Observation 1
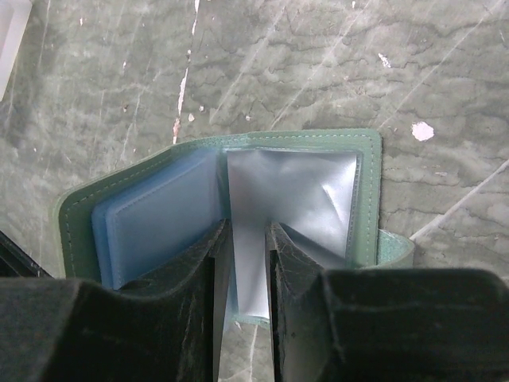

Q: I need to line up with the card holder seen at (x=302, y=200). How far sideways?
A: right 2.2 centimeters
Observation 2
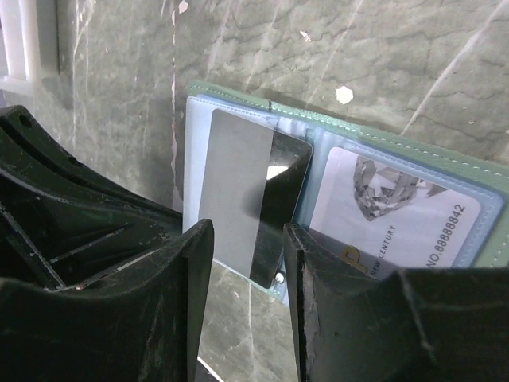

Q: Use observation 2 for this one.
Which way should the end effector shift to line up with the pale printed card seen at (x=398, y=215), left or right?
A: right
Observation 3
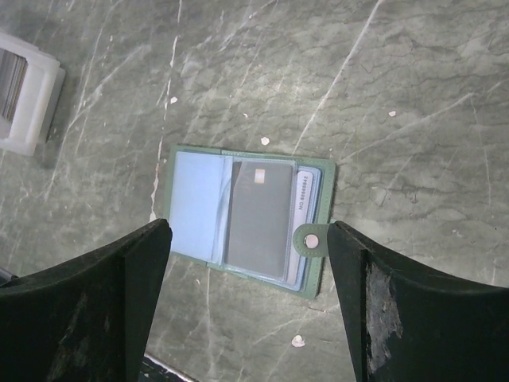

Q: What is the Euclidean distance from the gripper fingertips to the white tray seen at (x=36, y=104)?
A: 35.2 centimeters
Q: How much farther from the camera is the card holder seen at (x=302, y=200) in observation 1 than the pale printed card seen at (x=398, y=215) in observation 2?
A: 2.9 centimeters
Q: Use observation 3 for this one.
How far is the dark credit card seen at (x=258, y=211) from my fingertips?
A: 10.8 centimeters
